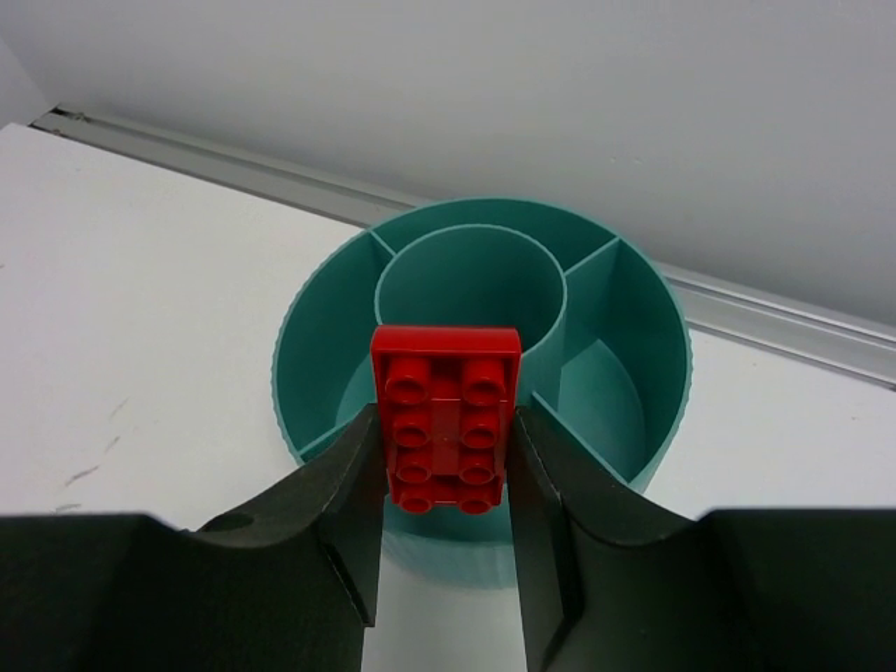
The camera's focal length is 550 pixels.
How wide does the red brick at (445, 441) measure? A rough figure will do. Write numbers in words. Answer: Three centimetres
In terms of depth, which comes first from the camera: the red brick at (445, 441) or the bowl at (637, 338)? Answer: The red brick
